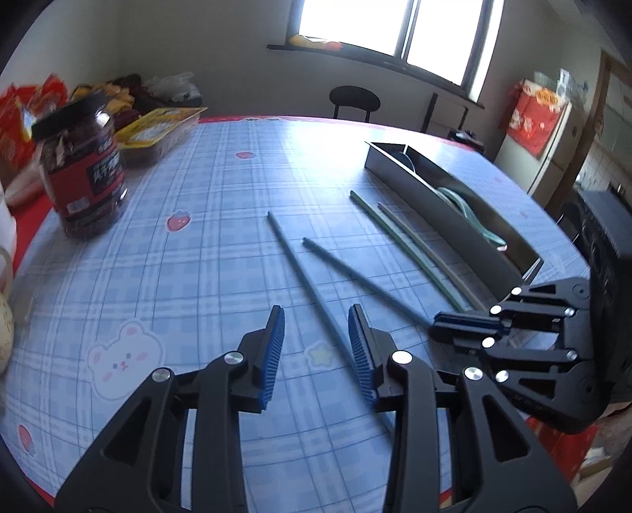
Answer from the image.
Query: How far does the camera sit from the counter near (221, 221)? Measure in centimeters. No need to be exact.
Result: 22 cm
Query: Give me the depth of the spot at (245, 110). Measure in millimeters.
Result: 1015 mm
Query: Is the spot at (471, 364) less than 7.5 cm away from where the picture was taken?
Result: no
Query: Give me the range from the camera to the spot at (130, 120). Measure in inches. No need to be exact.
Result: 19 in
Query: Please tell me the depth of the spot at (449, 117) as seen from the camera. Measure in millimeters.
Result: 1319 mm
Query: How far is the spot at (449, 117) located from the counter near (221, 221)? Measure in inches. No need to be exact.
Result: 69 in
